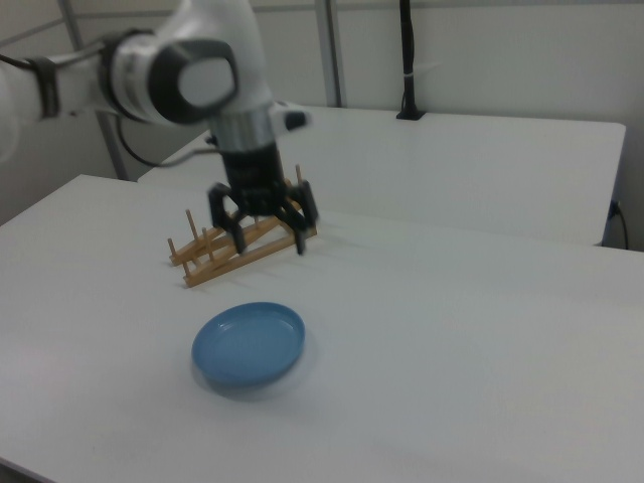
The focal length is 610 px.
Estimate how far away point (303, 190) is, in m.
0.799
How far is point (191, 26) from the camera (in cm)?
66.8
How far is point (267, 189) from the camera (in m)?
0.811
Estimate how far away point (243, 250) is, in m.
0.883
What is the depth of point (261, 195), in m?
0.817
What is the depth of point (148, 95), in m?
0.648
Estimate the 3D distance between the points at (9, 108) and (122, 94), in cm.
16.2
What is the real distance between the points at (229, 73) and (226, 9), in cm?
7.2
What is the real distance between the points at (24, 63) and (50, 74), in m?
0.027
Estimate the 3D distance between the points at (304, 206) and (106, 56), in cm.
29.8
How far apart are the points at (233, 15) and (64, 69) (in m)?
0.196
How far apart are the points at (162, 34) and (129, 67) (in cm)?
5.2
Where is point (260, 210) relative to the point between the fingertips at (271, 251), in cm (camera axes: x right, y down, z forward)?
-1.1, -5.5, -4.3
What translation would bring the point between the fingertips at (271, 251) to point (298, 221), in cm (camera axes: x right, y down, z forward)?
4.0, -4.0, -4.3
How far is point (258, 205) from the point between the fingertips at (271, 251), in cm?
7.9
